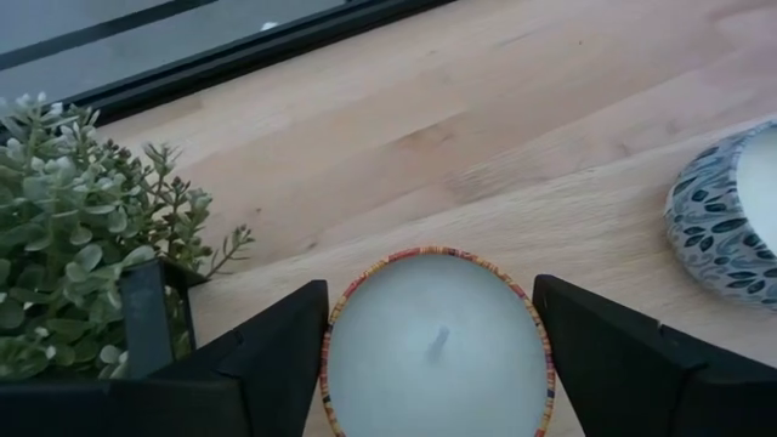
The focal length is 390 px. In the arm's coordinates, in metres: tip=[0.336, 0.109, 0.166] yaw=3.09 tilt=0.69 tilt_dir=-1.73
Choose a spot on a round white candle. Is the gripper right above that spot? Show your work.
Round white candle: at (436, 346)
Spot straight below the gripper: (427, 291)
Error right in the image ≈ 0.001 m
Error up in the image ≈ -0.015 m
Image right, in the arm's axes = (cos(yaw), sin(yaw)) = (cos(3.09), sin(3.09)) = (-0.999, 0.052)
Image up, in the arm's axes = (-sin(yaw), cos(yaw)) = (-0.052, -0.999)
Move = error right × image right + error up × image up = 0.001 × (-0.999, 0.052) + (-0.015) × (-0.052, -0.999) = (0.000, 0.015) m
Goal = tip + move = (0.336, 0.109) + (0.000, 0.015) = (0.336, 0.124) m
Length of the move = √(0.000² + 0.015²) = 0.015 m
Lined up (within 0.02 m)? 0.015 < 0.02, so yes
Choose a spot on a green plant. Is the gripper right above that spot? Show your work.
Green plant: at (73, 244)
Spot straight below the gripper: (427, 291)
Error right in the image ≈ -0.104 m
Error up in the image ≈ 0.014 m
Image right, in the arm's axes = (cos(yaw), sin(yaw)) = (cos(3.09), sin(3.09)) = (-0.999, 0.052)
Image up, in the arm's axes = (-sin(yaw), cos(yaw)) = (-0.052, -0.999)
Move = error right × image right + error up × image up = -0.104 × (-0.999, 0.052) + 0.014 × (-0.052, -0.999) = (0.103, -0.019) m
Goal = tip + move = (0.336, 0.109) + (0.103, -0.019) = (0.439, 0.090) m
Length of the move = √(0.103² + (-0.019)²) = 0.105 m
Lined up (within 0.02 m)? 0.105 ≥ 0.02, so no
